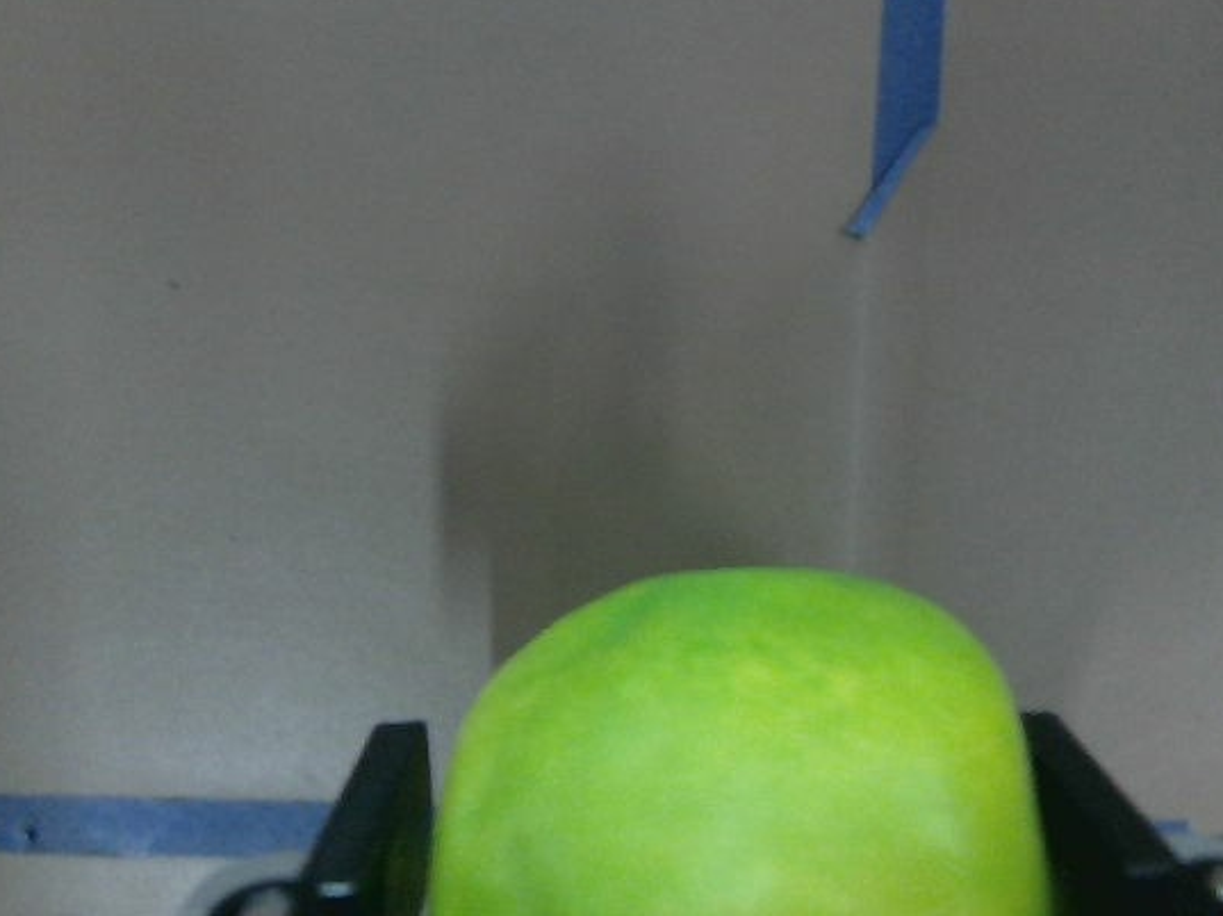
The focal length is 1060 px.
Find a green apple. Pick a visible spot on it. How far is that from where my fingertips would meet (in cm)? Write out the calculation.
Where the fingertips would meet: at (708, 750), depth ≈ 16.0 cm
Green apple: at (745, 739), depth ≈ 11.5 cm
Ahead = object depth - fingertip depth = 11.5 - 16.0 = -4.5 cm
Right of the fingertips ≈ 0.1 cm
Down from the fingertips ≈ -1.7 cm
Distance = √(ahead² + right² + down²) = √((-4.5)² + 0.1² + (-1.7)²) = 4.8 cm
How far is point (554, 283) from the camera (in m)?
0.168
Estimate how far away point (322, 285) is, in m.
0.168
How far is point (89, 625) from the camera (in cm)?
17.1
